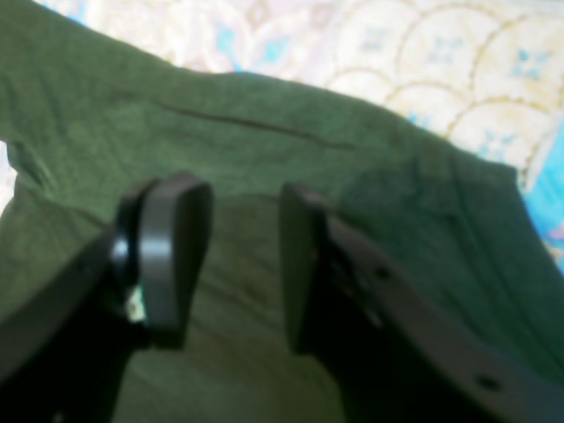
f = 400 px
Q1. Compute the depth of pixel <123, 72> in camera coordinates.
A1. 24.8 centimeters

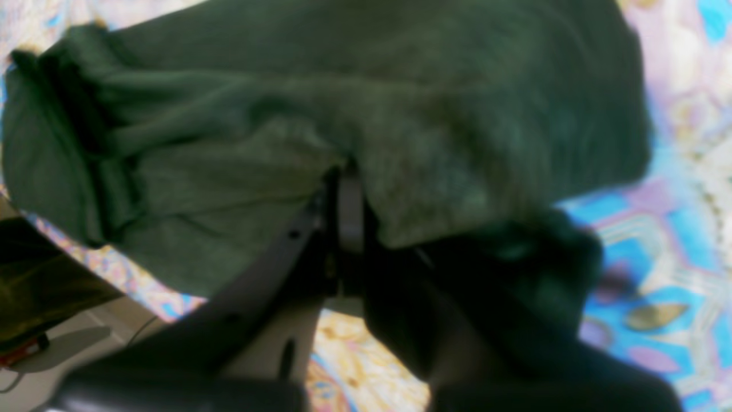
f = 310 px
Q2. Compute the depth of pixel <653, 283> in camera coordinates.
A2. 10.0 centimeters

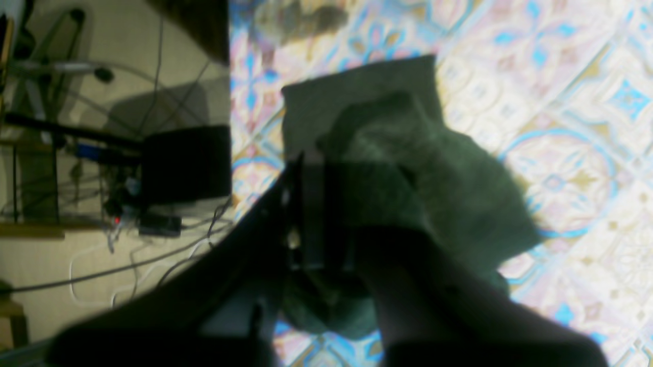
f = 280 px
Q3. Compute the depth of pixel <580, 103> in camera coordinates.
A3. 20.9 centimeters

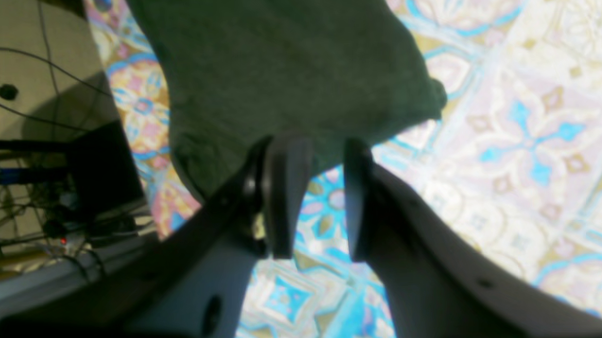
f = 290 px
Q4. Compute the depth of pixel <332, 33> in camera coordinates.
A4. 19.2 centimeters

